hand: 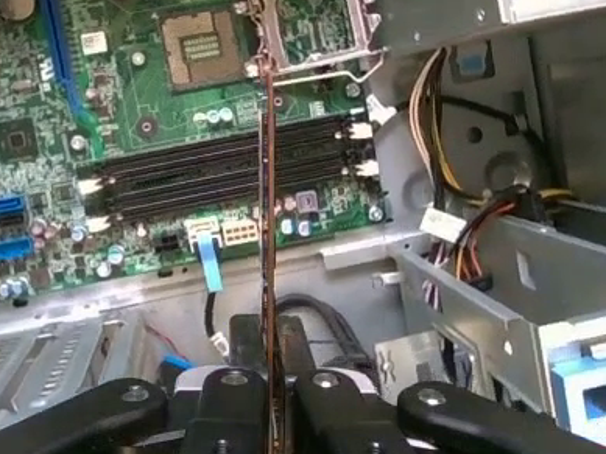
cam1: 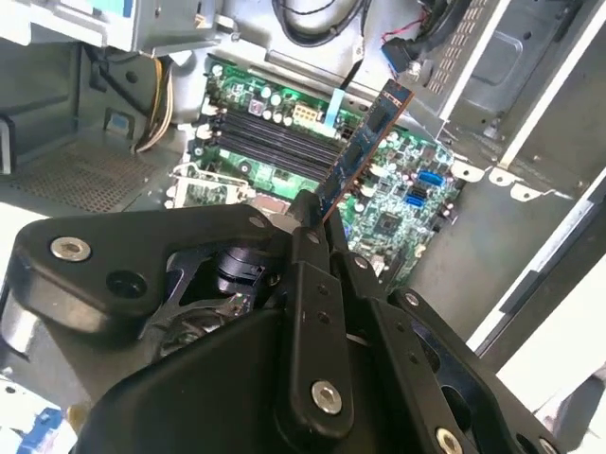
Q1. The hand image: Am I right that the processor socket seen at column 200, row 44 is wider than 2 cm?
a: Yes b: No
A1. a: Yes

